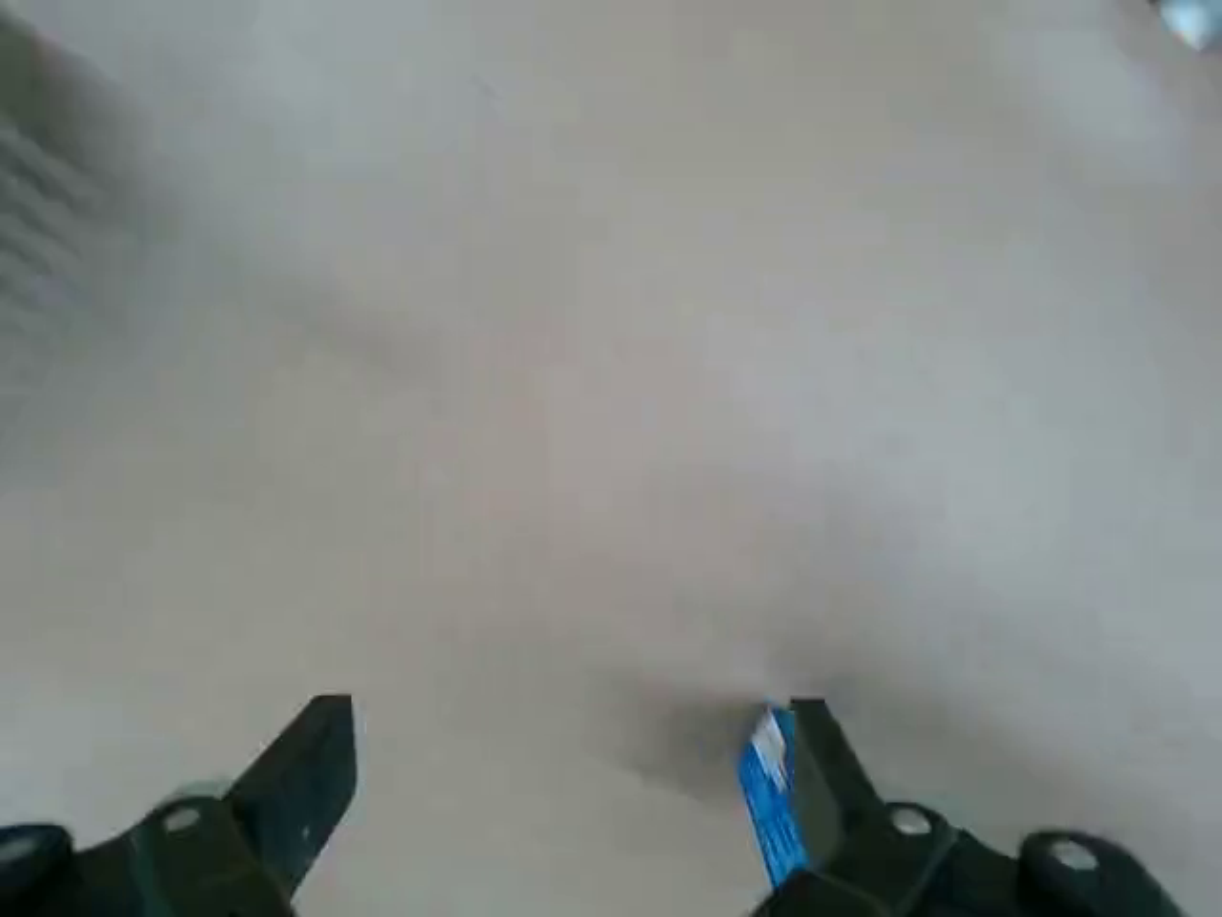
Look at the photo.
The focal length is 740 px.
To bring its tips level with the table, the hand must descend 0.298m.
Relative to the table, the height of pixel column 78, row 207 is 0.000m.
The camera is 0.438m above the table.
